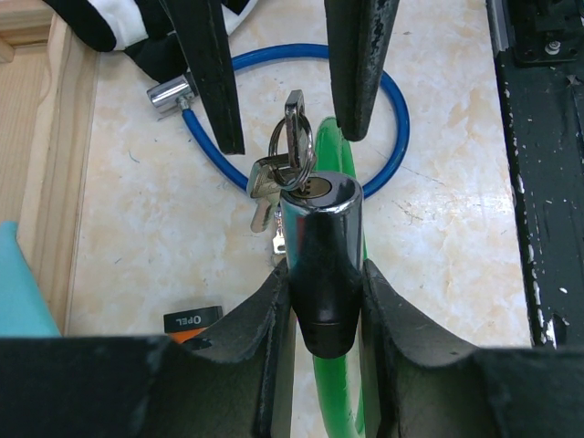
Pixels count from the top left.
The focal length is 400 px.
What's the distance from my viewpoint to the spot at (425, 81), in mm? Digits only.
383
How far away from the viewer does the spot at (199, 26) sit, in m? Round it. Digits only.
0.08
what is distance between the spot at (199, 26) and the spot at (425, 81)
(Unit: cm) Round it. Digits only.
36
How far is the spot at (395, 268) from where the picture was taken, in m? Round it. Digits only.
0.34
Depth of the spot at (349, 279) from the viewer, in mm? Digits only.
104
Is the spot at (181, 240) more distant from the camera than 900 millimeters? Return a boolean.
false
